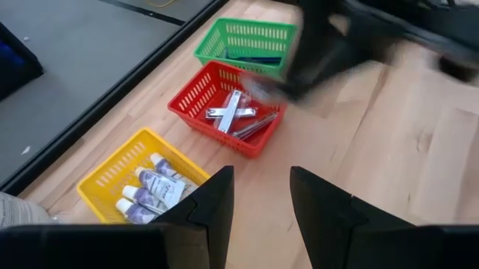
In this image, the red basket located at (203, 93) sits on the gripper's left.
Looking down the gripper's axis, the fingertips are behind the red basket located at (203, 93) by 11.7 in.
